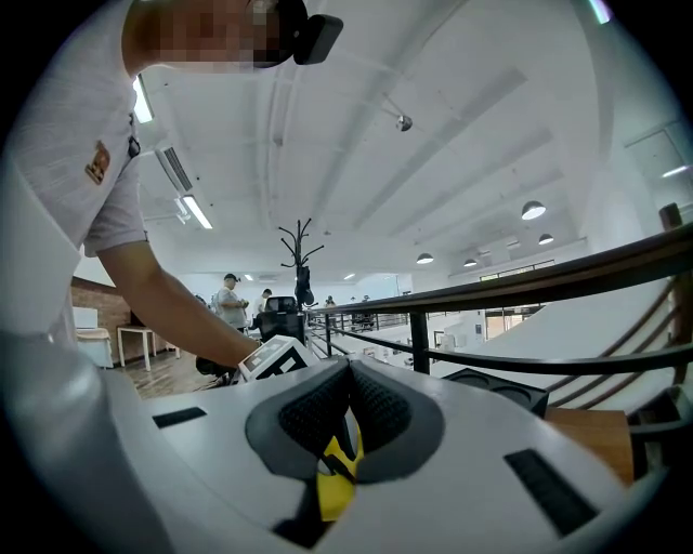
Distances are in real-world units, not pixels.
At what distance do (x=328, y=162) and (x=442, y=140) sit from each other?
8.134ft

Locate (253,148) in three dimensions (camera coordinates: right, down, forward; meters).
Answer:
(-1.740, -2.381, 2.296)

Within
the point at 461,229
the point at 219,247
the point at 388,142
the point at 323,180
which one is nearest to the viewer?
the point at 388,142

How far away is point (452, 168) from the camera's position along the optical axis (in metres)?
3.210

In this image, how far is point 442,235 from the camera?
20.059ft

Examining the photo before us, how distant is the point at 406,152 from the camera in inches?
114.90

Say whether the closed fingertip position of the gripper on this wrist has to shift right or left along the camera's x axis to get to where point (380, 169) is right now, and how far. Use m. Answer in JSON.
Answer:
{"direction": "right", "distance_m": 0.776}

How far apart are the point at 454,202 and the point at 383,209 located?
231.6cm

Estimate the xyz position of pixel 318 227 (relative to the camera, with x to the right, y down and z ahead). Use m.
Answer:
(-1.036, -1.759, 5.569)

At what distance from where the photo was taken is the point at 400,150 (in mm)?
2897

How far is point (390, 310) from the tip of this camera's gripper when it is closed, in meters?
0.715

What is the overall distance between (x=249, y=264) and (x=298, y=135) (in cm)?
408.3

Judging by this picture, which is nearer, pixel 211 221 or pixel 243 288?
pixel 211 221

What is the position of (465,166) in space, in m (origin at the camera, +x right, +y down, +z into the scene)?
(2.900, -2.773, 3.066)

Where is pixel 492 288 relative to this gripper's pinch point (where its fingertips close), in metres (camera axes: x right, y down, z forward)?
(0.386, -0.024, 0.241)

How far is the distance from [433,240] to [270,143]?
22.300 ft

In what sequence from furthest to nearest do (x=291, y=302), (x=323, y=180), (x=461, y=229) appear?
(x=461, y=229), (x=323, y=180), (x=291, y=302)

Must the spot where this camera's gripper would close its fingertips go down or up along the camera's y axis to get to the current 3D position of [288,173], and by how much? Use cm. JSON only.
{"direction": "up", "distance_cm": 241.4}

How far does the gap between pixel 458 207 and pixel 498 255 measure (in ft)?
10.600

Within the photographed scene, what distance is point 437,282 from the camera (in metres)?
7.167

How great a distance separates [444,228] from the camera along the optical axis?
19.205ft

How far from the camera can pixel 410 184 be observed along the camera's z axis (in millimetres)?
3874

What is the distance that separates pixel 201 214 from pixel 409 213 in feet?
19.256

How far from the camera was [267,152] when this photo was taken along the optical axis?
2344 mm

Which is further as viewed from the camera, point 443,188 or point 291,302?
point 443,188

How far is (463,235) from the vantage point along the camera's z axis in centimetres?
614.2

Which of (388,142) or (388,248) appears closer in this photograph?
(388,142)
